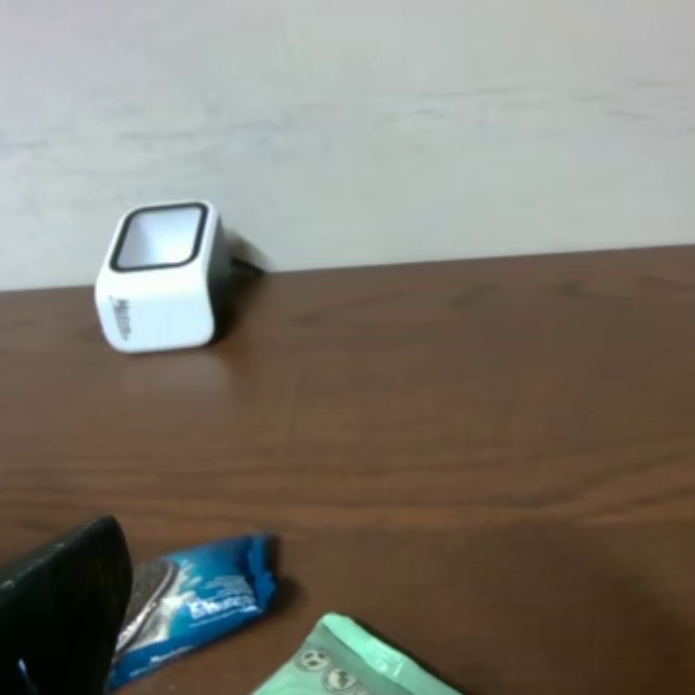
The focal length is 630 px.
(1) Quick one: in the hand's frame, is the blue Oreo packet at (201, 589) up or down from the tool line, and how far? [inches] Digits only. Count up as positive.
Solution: -5.3
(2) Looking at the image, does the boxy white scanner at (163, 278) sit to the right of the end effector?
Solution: No.
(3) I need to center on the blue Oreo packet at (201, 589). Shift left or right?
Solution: left
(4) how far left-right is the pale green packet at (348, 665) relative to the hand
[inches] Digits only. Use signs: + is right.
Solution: -1.4
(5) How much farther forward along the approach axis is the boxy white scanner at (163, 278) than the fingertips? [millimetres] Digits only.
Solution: 386
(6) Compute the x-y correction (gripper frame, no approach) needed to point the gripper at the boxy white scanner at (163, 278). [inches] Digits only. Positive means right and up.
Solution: (-8.4, -3.3)
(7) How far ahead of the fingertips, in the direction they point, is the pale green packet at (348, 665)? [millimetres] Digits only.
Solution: 99
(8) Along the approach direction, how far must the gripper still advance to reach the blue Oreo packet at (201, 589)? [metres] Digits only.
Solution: 0.126
